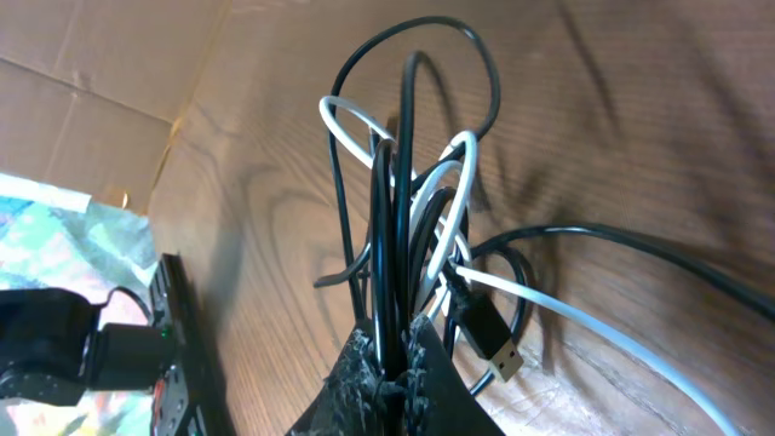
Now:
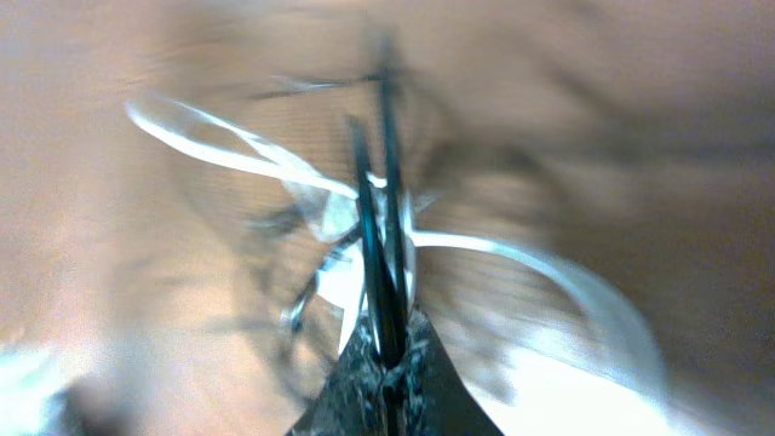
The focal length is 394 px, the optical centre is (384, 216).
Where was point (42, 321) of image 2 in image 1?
[148, 195]
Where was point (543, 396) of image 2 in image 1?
out of view
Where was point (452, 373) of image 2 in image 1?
on the gripper
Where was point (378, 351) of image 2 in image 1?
on the gripper
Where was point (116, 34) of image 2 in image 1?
out of view
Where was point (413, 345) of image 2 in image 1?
on the gripper
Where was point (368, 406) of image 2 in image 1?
on the gripper
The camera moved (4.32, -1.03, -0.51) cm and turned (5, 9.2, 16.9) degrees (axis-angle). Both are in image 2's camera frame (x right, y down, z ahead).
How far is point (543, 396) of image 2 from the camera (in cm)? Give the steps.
Same point in image 1: out of view, so can't triangulate
Estimated depth ~ 12.5 cm
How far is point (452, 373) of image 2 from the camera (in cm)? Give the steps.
Same point in image 1: it moves with the camera, so can't triangulate
Estimated depth ~ 7.0 cm
